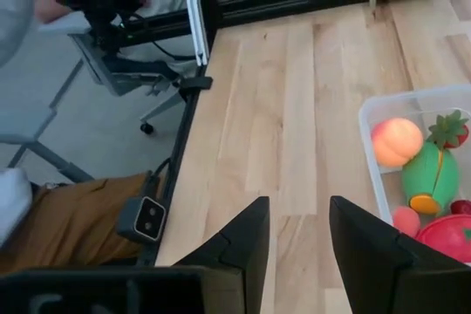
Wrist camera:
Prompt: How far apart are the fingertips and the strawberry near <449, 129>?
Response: 24.3 cm.

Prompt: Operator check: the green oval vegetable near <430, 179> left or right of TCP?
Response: Right.

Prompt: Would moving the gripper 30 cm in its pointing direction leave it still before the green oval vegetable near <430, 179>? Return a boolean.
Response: False

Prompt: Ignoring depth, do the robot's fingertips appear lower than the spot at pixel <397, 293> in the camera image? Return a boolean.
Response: False.

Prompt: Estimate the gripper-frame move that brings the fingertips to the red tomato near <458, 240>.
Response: Right by 13.9 cm, down by 9.0 cm, forward by 10.0 cm.

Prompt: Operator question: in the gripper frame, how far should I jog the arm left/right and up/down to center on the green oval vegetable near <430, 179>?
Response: Right by 13.3 cm, down by 5.5 cm.

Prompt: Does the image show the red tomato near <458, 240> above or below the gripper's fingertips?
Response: Below.

